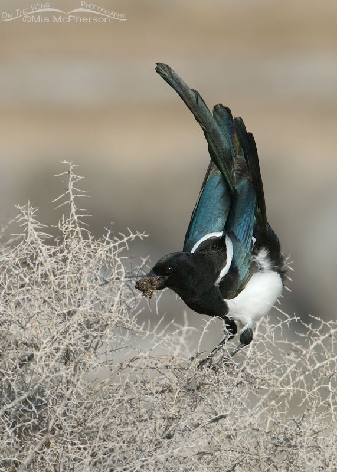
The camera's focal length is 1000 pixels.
<question>Which is the closer of the two, the black-billed magpie or pixel (115, 284)?</question>
<answer>pixel (115, 284)</answer>
<question>So how far away from us is pixel (243, 324) in this picture in m?</question>
<answer>1.331 metres</answer>
<question>Estimate how far pixel (107, 337) lies from the black-billed magpie at pixel (225, 230) in the physical scene. Give it in m.</question>
<answer>0.335 metres</answer>
<question>Give me the range from the camera to pixel (107, 337). Give it in m.</question>
<answer>1.079 metres</answer>
<question>Give the depth of pixel (194, 366) relative to the camera. Give it in m.</question>
<answer>1.085 metres</answer>
<question>How far does pixel (115, 284) sit from pixel (194, 366) in m?</question>
<answer>0.127 metres</answer>
